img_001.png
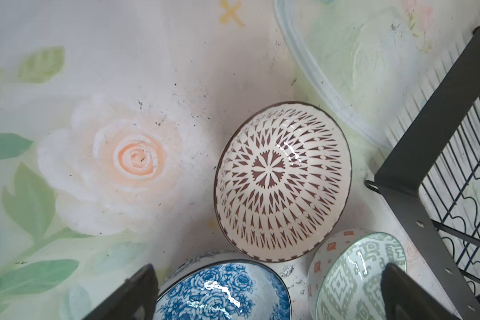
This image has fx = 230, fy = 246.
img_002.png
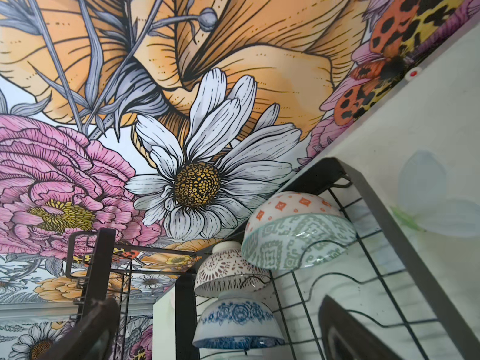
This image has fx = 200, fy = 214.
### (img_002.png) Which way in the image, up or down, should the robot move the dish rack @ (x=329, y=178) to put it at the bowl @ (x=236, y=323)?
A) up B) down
B

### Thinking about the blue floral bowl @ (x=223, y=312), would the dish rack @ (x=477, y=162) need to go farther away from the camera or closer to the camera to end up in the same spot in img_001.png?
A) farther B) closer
B

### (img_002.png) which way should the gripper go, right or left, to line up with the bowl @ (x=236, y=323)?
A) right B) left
A

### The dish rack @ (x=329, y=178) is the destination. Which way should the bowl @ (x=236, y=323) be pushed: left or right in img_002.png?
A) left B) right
B

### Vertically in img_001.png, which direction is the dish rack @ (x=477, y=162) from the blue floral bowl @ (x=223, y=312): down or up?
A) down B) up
B

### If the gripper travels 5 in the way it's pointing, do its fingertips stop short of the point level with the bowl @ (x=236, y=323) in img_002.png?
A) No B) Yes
A

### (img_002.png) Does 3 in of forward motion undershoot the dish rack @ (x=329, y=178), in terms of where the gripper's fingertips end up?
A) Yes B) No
A

